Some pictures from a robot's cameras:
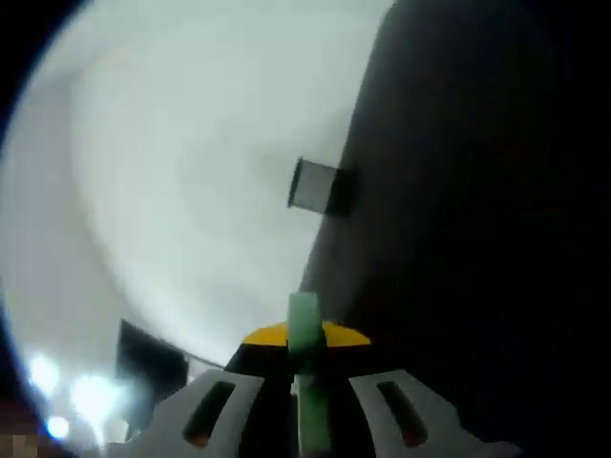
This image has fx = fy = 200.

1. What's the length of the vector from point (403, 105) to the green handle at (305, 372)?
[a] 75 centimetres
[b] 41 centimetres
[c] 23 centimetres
c
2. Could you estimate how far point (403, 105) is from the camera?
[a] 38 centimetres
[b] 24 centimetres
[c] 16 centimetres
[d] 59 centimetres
c
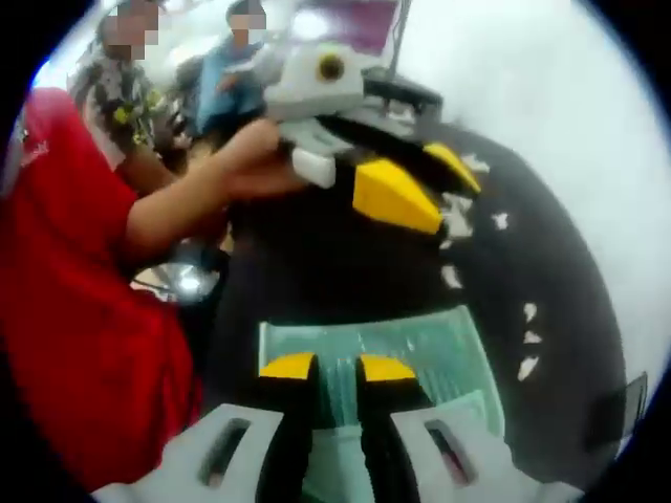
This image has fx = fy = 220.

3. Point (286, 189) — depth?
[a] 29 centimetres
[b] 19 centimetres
b
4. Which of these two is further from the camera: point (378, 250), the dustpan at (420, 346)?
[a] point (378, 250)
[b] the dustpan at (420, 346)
a
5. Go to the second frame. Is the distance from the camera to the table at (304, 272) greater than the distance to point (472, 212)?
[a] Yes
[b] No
b
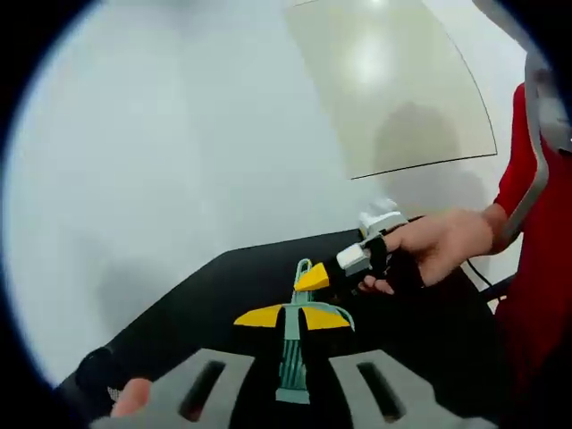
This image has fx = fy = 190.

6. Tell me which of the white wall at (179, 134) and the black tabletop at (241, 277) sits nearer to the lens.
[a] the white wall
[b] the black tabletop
b
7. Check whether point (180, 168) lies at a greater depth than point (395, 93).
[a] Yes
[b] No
a
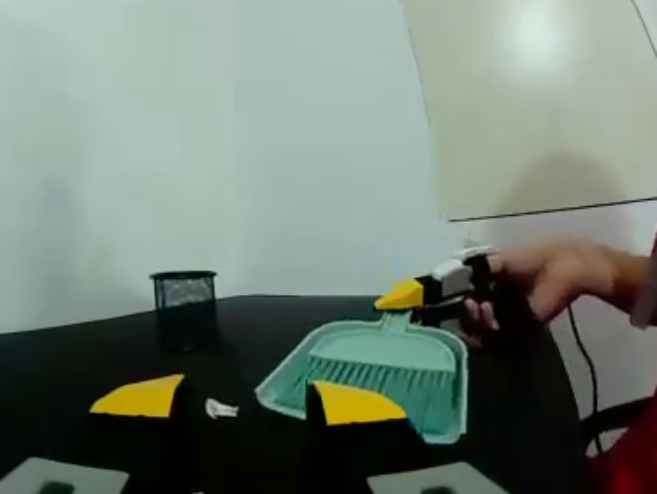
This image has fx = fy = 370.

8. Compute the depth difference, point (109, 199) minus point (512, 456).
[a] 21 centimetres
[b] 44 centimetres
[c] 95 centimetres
b
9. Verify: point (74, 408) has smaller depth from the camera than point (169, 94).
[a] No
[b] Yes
b
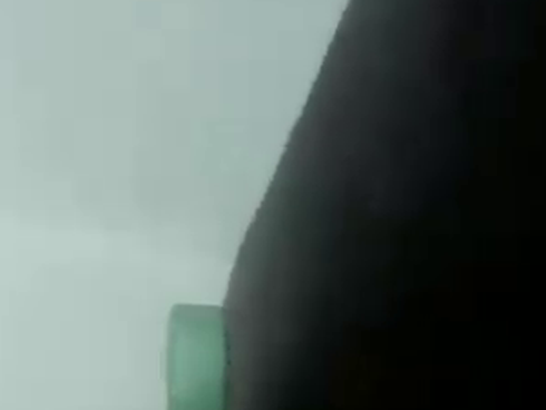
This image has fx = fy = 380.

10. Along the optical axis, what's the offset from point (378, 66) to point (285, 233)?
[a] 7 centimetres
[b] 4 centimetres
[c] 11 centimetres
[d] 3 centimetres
c
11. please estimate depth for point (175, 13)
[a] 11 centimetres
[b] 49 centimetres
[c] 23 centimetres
c
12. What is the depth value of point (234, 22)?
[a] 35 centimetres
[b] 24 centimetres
b
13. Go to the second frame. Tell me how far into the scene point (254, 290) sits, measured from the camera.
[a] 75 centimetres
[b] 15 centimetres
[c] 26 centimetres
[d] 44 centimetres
b
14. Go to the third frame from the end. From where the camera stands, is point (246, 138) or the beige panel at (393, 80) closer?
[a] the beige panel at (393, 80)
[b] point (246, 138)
a
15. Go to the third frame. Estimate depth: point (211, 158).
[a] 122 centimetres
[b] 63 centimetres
b
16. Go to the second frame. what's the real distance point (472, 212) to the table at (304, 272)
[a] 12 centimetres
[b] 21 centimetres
b
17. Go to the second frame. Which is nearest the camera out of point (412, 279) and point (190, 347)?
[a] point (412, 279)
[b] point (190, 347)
a
